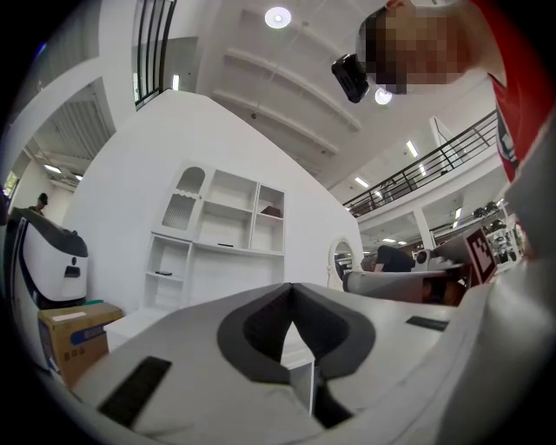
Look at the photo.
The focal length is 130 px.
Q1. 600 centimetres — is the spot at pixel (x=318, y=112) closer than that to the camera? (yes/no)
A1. yes

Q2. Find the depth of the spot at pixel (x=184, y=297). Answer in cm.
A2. It's about 62.1 centimetres away.

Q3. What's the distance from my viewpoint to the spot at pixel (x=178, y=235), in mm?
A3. Around 697 millimetres.

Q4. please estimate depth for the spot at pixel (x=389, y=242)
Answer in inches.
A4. Depth: 189.4 inches.

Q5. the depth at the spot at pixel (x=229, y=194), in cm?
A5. I'd say 122.1 centimetres.

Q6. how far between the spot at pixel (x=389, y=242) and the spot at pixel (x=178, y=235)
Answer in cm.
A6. Around 683.5 centimetres.

